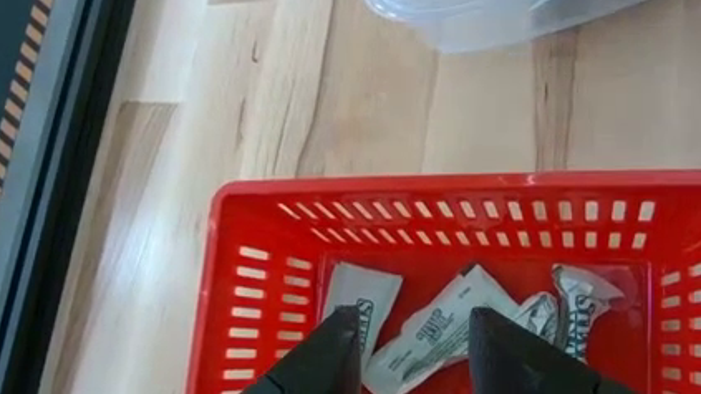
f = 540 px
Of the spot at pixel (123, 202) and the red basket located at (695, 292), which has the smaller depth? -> red basket located at (695, 292)
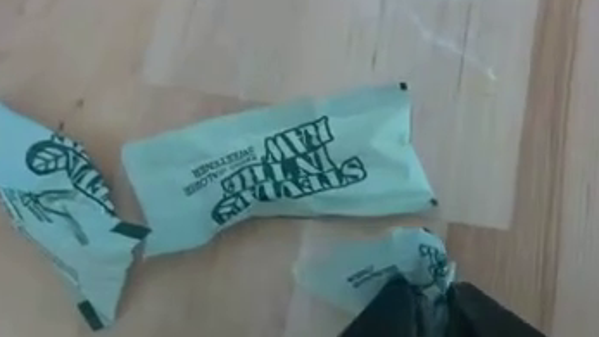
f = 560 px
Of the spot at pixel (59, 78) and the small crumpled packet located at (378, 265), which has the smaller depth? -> small crumpled packet located at (378, 265)
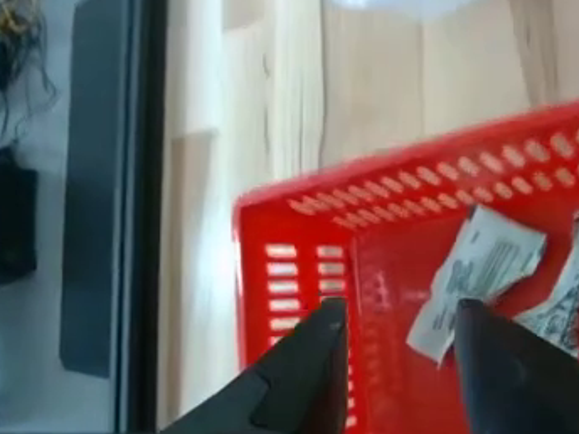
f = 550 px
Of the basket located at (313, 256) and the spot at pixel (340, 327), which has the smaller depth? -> spot at pixel (340, 327)
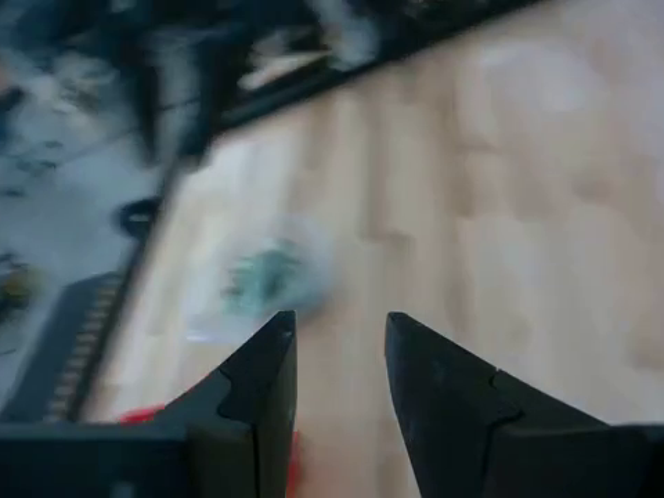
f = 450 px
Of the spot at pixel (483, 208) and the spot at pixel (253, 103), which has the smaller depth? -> spot at pixel (483, 208)
